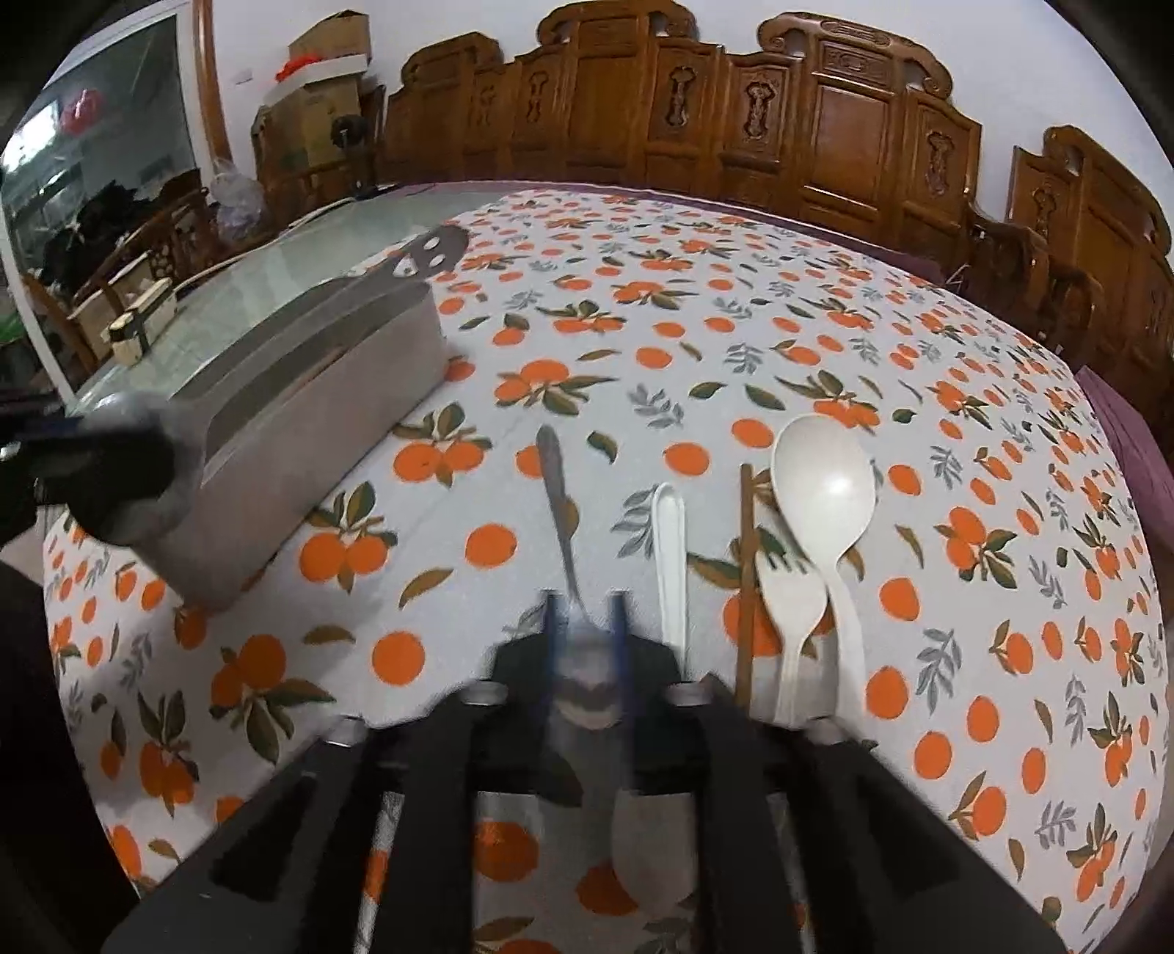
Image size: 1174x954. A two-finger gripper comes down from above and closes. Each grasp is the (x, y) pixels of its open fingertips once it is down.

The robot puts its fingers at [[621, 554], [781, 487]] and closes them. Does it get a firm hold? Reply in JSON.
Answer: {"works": false, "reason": "finger_hits_object"}

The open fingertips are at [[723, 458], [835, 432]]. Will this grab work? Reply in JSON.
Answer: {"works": false, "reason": "slips"}

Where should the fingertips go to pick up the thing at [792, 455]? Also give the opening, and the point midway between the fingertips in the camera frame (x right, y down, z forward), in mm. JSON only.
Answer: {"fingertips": [[725, 572], [879, 499]], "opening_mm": 90, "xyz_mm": [94, 15, 167]}

